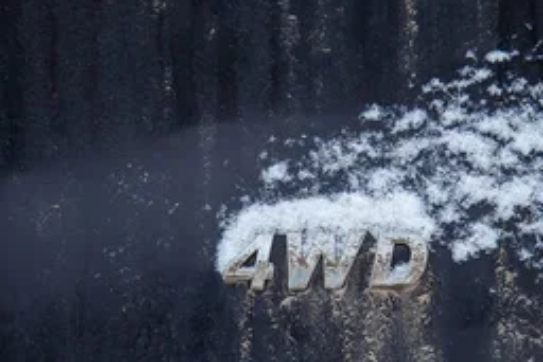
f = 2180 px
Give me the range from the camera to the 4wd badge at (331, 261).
About 121.9 cm
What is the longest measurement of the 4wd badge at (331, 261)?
About 11.3 cm
